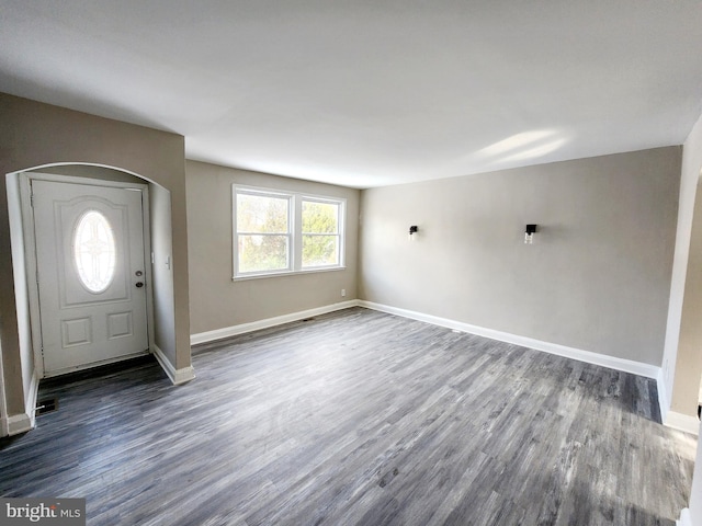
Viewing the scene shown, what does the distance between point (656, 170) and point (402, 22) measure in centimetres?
363

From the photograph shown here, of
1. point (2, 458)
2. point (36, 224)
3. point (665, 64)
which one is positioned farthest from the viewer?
point (36, 224)

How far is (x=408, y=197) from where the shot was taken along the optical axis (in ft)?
18.1

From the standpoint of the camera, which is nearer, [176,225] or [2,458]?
[2,458]

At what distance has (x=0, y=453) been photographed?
2066 mm

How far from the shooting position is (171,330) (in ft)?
10.4

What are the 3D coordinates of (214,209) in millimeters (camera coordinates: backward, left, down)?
(-4293, 1976, -770)

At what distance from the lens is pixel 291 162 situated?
13.3 ft

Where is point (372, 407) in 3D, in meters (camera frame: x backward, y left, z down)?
(-2.72, -0.20, 1.32)

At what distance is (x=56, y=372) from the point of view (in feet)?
10.5

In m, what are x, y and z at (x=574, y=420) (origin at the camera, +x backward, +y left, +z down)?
(-2.59, -1.95, 1.37)

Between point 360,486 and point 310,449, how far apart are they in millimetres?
468

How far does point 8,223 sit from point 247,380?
2.32m

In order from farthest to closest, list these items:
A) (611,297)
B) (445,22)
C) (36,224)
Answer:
(611,297), (36,224), (445,22)

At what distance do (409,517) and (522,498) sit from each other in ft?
2.39

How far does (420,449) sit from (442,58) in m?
2.58

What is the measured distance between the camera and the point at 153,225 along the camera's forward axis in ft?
11.9

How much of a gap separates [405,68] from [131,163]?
8.21 ft

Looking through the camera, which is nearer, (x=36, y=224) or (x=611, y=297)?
(x=36, y=224)

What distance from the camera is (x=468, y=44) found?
1526 millimetres

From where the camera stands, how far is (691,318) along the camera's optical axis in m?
2.40

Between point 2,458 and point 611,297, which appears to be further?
point 611,297

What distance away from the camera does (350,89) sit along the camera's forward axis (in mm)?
2033
